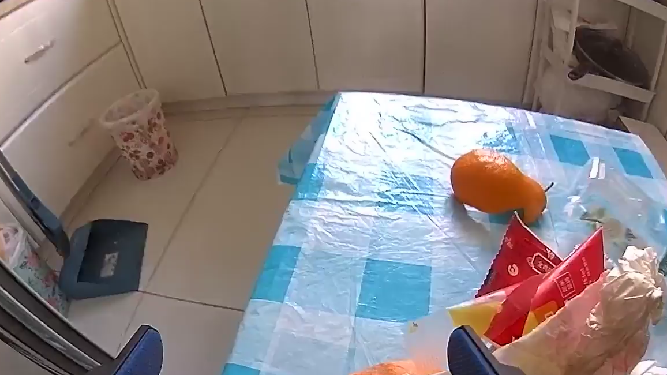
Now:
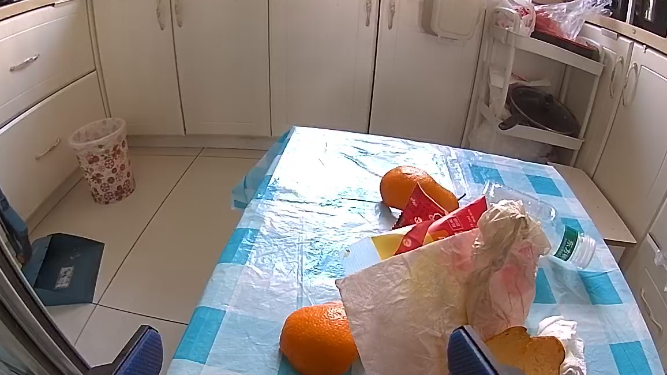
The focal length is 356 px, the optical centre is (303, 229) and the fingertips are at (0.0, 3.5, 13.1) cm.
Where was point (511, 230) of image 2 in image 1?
[641, 312]
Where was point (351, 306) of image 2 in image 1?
out of view
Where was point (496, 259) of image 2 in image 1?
[615, 347]
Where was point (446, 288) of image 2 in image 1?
out of view
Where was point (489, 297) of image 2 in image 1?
out of view
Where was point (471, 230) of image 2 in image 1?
[584, 291]
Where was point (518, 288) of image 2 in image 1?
[626, 363]
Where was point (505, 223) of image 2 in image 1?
[637, 304]
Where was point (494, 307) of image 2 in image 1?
out of view
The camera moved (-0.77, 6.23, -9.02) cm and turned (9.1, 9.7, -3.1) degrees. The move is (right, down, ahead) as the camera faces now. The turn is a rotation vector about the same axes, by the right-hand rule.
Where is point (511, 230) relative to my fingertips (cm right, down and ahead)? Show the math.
Match in image 1: (641, 312)
Lens distortion: too large to triangulate
Depth by eye ≈ 21.2 cm
Right of the camera ≈ 14.2 cm
Down from the camera ≈ 0.1 cm
From the fingertips = (right, down, depth) - fingertips = (14.2, 0.1, 21.2) - (0.0, 3.5, 13.1) = (14.2, -3.4, 8.1) cm
Between the fingers? no
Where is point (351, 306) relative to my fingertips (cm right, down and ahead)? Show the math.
Match in image 1: out of view, so can't triangulate
Depth by eye ≈ 22.3 cm
Right of the camera = (x - centre x) * depth / focal length = (351 - 303) * 22.3 / 356 = 3.0 cm
Down from the camera = (y - centre y) * depth / focal length = (306 - 229) * 22.3 / 356 = 4.8 cm
From the fingertips = (right, down, depth) - fingertips = (3.0, 4.8, 22.3) - (0.0, 3.5, 13.1) = (3.0, 1.3, 9.2) cm
Between the fingers? no
